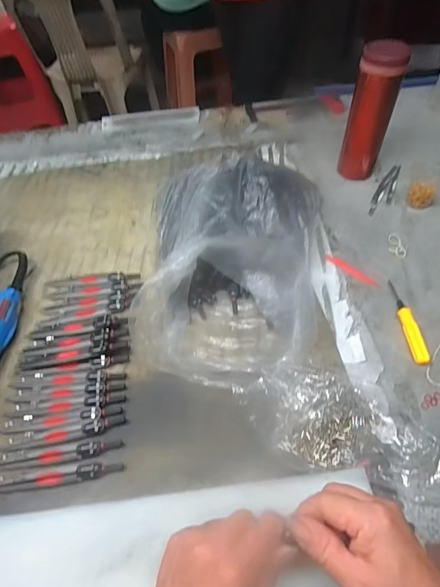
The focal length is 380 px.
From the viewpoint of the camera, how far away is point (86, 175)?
0.677 m

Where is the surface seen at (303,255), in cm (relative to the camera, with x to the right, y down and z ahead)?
(10.5, -4.8, 47.8)

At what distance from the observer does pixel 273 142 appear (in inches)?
27.69

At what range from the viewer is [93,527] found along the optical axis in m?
0.330

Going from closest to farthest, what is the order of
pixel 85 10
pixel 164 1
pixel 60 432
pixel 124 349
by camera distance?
pixel 60 432 < pixel 124 349 < pixel 85 10 < pixel 164 1

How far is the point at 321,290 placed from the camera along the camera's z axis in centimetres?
48.9

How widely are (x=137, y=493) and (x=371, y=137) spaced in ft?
1.862

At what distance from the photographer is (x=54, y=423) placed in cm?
39.5

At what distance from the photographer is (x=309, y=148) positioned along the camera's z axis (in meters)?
0.682

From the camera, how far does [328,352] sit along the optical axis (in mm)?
431

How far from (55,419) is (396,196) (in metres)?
0.570

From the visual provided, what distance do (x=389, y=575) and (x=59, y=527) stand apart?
0.266 m

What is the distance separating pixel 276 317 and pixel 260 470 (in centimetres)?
16.9

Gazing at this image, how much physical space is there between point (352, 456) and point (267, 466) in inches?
3.27

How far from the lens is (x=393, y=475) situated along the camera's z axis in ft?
1.145

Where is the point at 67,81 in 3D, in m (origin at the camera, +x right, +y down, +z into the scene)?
(-0.595, -0.829, 1.478)

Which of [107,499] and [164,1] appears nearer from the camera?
[107,499]

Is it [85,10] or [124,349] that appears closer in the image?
[124,349]

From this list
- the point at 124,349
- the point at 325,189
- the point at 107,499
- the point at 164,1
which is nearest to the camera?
the point at 107,499

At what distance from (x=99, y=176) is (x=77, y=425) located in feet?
1.486

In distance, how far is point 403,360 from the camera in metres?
0.423

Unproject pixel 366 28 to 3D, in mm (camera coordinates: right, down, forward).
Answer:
(900, -1631, 2326)
